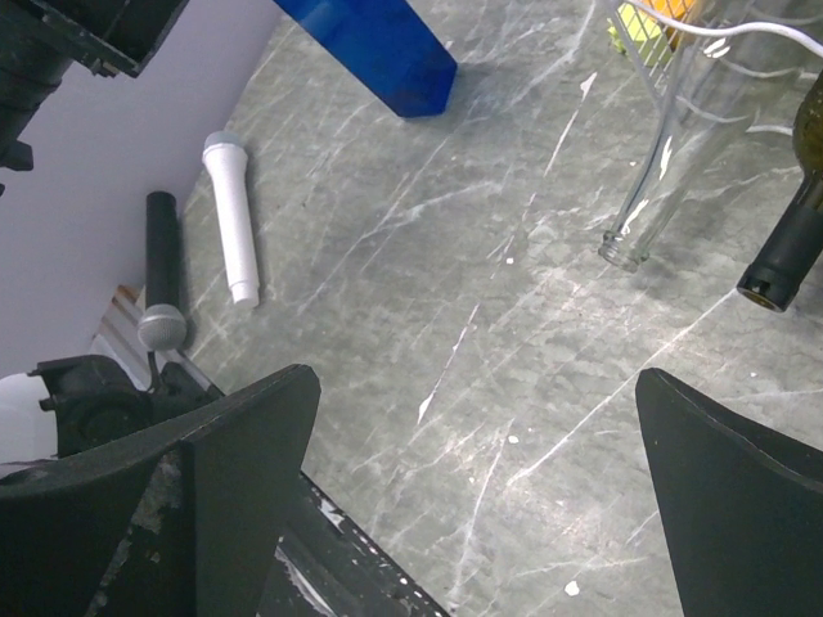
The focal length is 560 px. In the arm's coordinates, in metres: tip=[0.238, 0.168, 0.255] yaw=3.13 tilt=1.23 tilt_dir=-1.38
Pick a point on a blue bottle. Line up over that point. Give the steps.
Blue bottle: at (373, 32)
Going straight down, the gripper lands at: (684, 436)
Offset right in the picture ≈ -0.202 m
Offset up in the picture ≈ 0.336 m
Picture right, in the arm's axes = (cos(yaw), sin(yaw)) = (cos(3.13), sin(3.13)) = (-1.000, 0.012)
Picture up, in the arm's axes = (-sin(yaw), cos(yaw)) = (-0.012, -1.000)
Move = offset right × picture right + offset up × picture up = -0.202 × (-1.000, 0.012) + 0.336 × (-0.012, -1.000) = (0.198, -0.338) m
New position = tip + move = (0.238, 0.168) + (0.198, -0.338) = (0.436, -0.170) m
Length of the move = √(0.198² + (-0.338)²) = 0.392 m
Lined up to begin with (within 0.02 m)? 0.392 ≥ 0.02, so no
